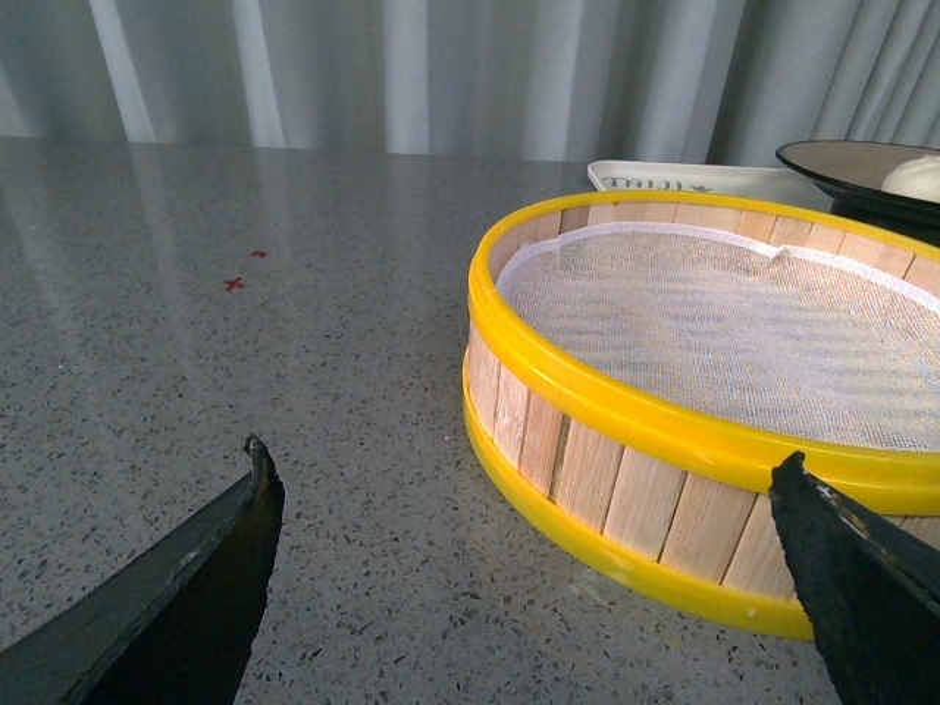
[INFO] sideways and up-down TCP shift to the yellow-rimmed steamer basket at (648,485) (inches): right by 1.6; down by 1.7
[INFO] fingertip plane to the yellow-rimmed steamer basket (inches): 1.9
